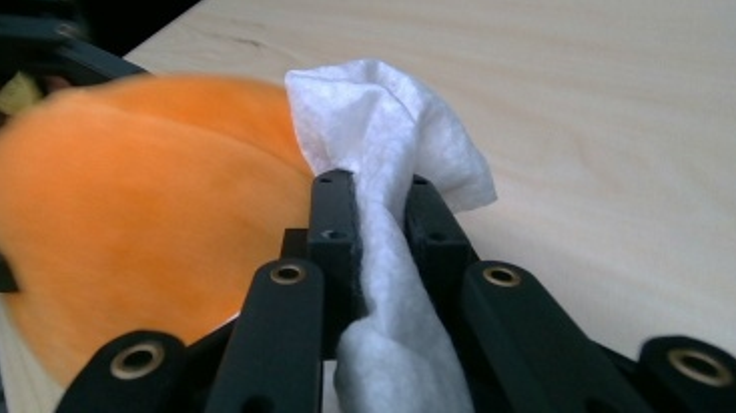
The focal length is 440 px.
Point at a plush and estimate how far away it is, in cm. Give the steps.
Position in the image: (137, 189)
Edge pixels: (4, 257), (301, 158)
Apparent size = sqrt((301 - 4)^2 + (257 - 158)^2) = 313 px
Real size ≈ 8.5 cm
Depth = focal length * real size / apparent size = 440 * 8.5 / 313 = 11.9 cm
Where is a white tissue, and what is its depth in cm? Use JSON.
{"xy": [380, 129], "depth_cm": 10.7}
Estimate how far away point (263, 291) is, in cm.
6.5
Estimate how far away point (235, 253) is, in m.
0.101
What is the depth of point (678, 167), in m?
0.160
